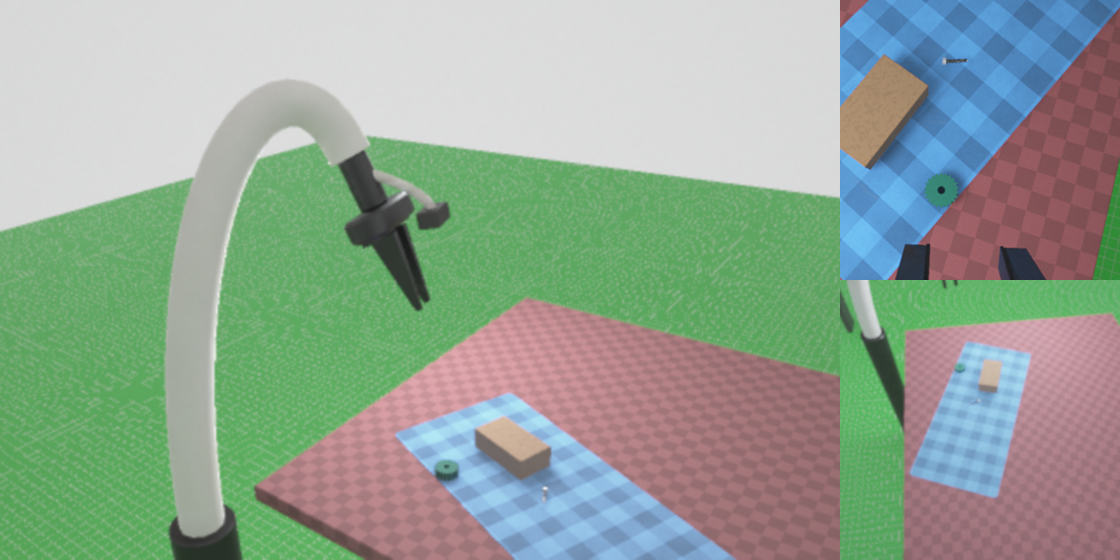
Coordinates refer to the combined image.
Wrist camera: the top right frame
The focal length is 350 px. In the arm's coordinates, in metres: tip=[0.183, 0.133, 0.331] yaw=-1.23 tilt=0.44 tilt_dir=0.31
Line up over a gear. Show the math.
Gear: at (947, 186)
Spot straight below the gripper: (939, 216)
Gap right in the picture ~ 0.007 m
Gap up in the picture ~ 0.031 m
Picture right, in the arm's axes = (cos(yaw), sin(yaw)) = (cos(-1.23), sin(-1.23)) = (0.334, -0.942)
Picture up, in the arm's axes = (-sin(yaw), cos(yaw)) = (0.942, 0.334)
Move = gap right * picture right + gap up * picture up = 0.007 * (0.334, -0.942) + 0.031 * (0.942, 0.334) = (0.032, 0.004) m
Goal = tip + move = (0.183, 0.133) + (0.032, 0.004) = (0.215, 0.137) m
Length of the move = sqrt(0.032**2 + 0.004**2) = 0.032 m
Lined up before the move (within 0.02 m)? 0.032 >= 0.02, so no
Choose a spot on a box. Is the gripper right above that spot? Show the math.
Box: at (876, 112)
Spot straight below the gripper: (939, 216)
Gap right in the picture ~ -0.072 m
Gap up in the picture ~ 0.106 m
Picture right, in the arm's axes = (cos(yaw), sin(yaw)) = (cos(-1.23), sin(-1.23)) = (0.334, -0.942)
Picture up, in the arm's axes = (-sin(yaw), cos(yaw)) = (0.942, 0.334)
Move = gap right * picture right + gap up * picture up = -0.072 * (0.334, -0.942) + 0.106 * (0.942, 0.334) = (0.076, 0.103) m
Goal = tip + move = (0.183, 0.133) + (0.076, 0.103) = (0.259, 0.236) m
Length of the move = sqrt(0.076**2 + 0.103**2) = 0.128 m
Lined up (within 0.02 m)? 0.128 >= 0.02, so no
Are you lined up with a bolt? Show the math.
Bolt: at (953, 61)
Spot straight below the gripper: (939, 216)
Gap right in the picture ~ 0.010 m
Gap up in the picture ~ 0.179 m
Picture right, in the arm's axes = (cos(yaw), sin(yaw)) = (cos(-1.23), sin(-1.23)) = (0.334, -0.942)
Picture up, in the arm's axes = (-sin(yaw), cos(yaw)) = (0.942, 0.334)
Move = gap right * picture right + gap up * picture up = 0.010 * (0.334, -0.942) + 0.179 * (0.942, 0.334) = (0.172, 0.050) m
Goal = tip + move = (0.183, 0.133) + (0.172, 0.050) = (0.355, 0.183) m
Length of the move = sqrt(0.172**2 + 0.050**2) = 0.179 m
Lined up (within 0.02 m)? 0.179 >= 0.02, so no
